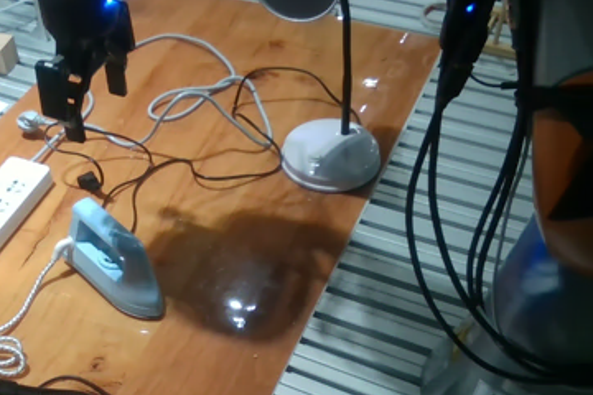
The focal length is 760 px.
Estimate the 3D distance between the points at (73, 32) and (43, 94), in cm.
6.8
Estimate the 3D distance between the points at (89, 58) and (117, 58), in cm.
5.7
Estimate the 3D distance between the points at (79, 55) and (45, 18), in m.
0.047
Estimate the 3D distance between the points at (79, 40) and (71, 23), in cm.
2.6
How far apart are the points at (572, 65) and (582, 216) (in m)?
0.098
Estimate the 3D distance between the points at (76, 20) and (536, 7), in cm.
40.4
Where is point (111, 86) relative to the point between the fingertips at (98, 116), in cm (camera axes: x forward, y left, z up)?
2.0, -1.2, 3.8
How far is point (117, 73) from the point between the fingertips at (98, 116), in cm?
5.3
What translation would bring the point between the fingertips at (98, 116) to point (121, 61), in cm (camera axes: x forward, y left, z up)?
-1.5, -2.7, 5.6
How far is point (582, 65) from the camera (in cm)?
47.6
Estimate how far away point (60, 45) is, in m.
0.738
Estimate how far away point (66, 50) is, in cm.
73.8
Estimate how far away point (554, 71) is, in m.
0.492
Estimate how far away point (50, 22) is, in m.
0.725
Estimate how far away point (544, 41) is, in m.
0.494
